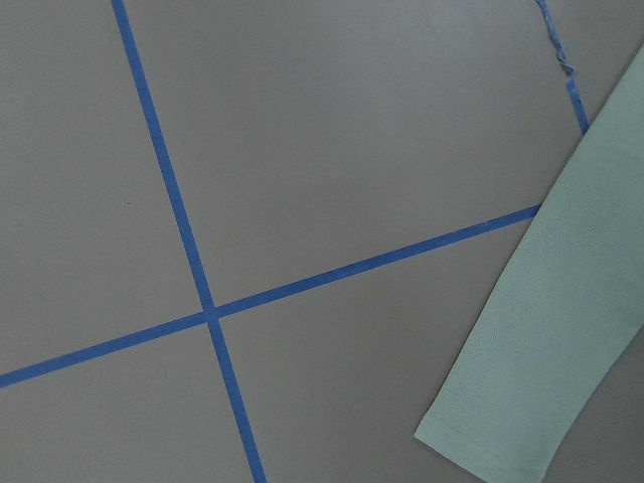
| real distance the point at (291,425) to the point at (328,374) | 2 inches. |
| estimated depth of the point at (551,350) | 17 inches. |
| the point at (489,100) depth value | 18 inches. |
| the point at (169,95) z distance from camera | 17 inches. |
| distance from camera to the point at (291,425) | 16 inches. |
